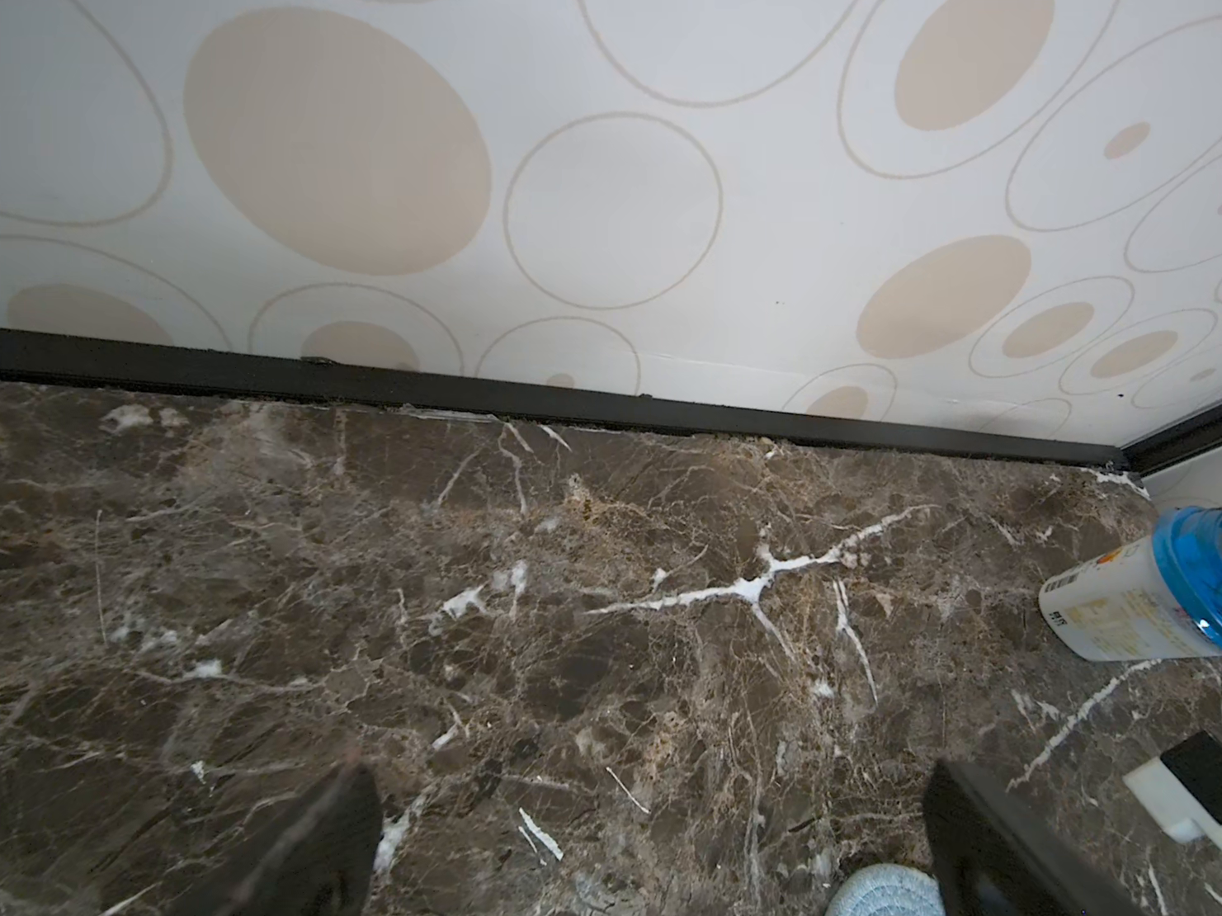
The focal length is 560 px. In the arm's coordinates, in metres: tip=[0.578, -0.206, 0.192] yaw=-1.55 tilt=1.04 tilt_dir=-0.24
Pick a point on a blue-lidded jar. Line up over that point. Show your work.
Blue-lidded jar: pixel (1156, 602)
Where the gripper would land: (493, 808)
Offset right in the image ≈ 0.385 m
Offset up in the image ≈ 0.105 m
Image right, in the arm's axes = (cos(yaw), sin(yaw)) = (cos(-1.55), sin(-1.55)) = (0.021, -1.000)
Image up, in the arm's axes = (-sin(yaw), cos(yaw)) = (1.000, 0.021)
Move = offset right × image right + offset up × image up = 0.385 × (0.021, -1.000) + 0.105 × (1.000, 0.021) = (0.113, -0.383) m
New position = tip + move = (0.578, -0.206) + (0.113, -0.383) = (0.691, -0.589) m
Distance to move = √(0.113² + (-0.383)²) = 0.399 m
Lined up before the move (within 0.02 m)? 0.399 ≥ 0.02, so no
